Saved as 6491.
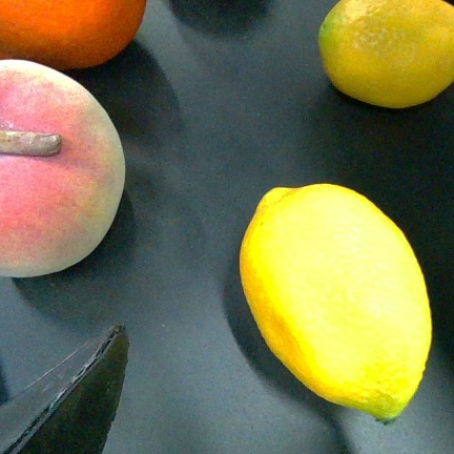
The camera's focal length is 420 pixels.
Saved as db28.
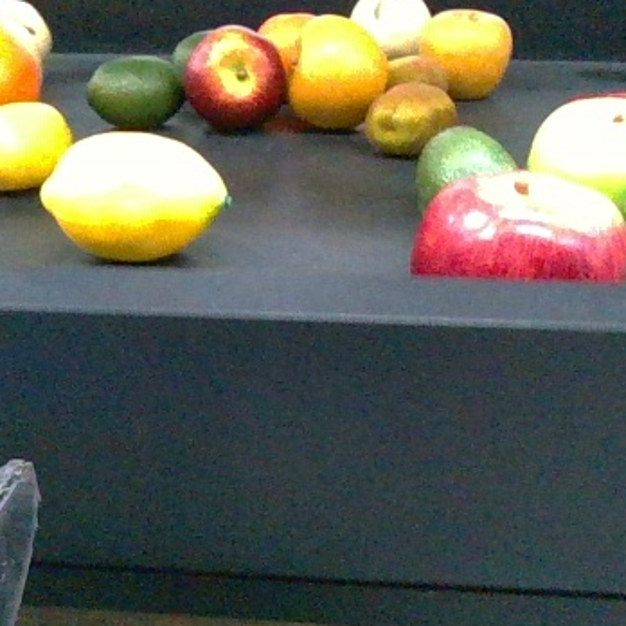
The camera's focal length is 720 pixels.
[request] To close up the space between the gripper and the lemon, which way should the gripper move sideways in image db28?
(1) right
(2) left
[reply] 2
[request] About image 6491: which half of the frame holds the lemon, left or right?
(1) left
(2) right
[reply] 2
